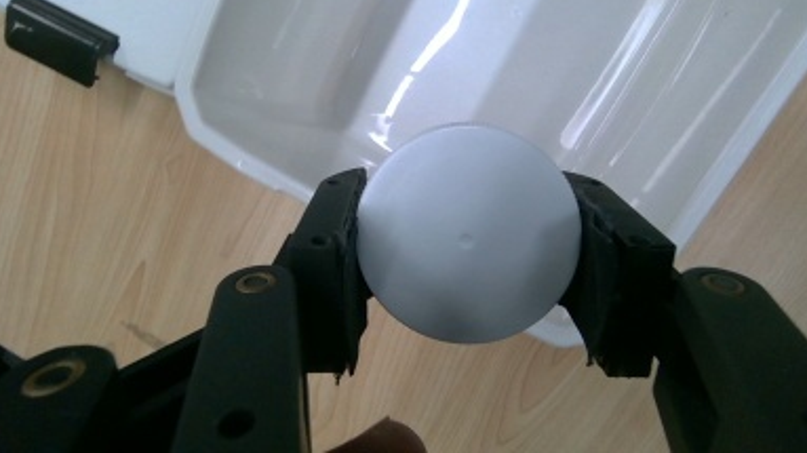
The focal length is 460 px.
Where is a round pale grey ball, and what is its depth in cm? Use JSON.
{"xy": [462, 249], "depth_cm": 8.8}
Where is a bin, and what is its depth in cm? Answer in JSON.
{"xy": [315, 43], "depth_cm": 25.4}
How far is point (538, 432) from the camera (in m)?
0.295
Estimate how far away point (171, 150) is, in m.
0.309
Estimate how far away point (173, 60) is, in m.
0.269
